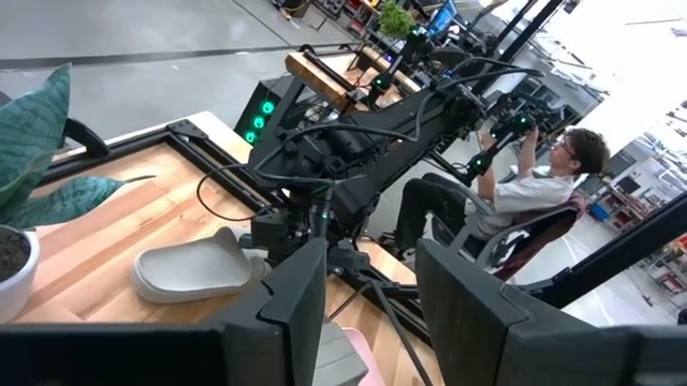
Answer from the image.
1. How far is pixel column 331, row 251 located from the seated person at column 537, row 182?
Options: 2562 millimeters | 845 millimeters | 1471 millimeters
1471 millimeters
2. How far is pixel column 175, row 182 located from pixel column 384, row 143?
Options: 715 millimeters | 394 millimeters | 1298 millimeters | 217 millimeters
394 millimeters
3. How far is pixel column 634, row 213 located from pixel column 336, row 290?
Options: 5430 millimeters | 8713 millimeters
5430 millimeters
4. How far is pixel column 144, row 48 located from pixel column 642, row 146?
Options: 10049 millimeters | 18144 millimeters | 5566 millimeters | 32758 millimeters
5566 millimeters
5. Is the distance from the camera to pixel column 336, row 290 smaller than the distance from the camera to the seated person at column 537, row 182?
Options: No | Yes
Yes
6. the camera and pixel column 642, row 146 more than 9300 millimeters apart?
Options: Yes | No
No
